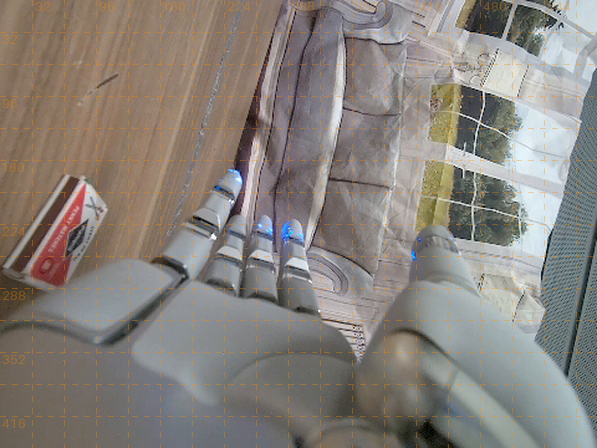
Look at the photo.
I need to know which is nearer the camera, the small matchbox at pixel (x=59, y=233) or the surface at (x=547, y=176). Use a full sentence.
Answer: Of the small matchbox at pixel (x=59, y=233) and the surface at (x=547, y=176), the shallower in depth is the small matchbox at pixel (x=59, y=233).
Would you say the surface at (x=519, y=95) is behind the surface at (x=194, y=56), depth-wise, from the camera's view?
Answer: yes
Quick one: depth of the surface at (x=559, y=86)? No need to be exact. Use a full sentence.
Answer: The estimated depth of the surface at (x=559, y=86) from the camera is 76 centimetres.
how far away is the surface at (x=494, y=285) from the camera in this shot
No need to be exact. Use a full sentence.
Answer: The distance from the camera to the surface at (x=494, y=285) is 62 centimetres.
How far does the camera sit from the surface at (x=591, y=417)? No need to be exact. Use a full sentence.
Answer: The camera sees the surface at (x=591, y=417) at a depth of 109 centimetres.
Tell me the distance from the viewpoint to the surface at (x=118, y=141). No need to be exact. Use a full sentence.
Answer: The photo places the surface at (x=118, y=141) at a depth of 19 centimetres.
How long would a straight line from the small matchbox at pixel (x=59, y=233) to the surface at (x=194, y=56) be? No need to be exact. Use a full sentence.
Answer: Taking depth into account, the small matchbox at pixel (x=59, y=233) and the surface at (x=194, y=56) are 21 centimetres apart.
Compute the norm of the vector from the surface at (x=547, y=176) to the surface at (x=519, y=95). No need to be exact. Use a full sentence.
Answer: Taking depth into account, the surface at (x=547, y=176) and the surface at (x=519, y=95) are 20 centimetres apart.
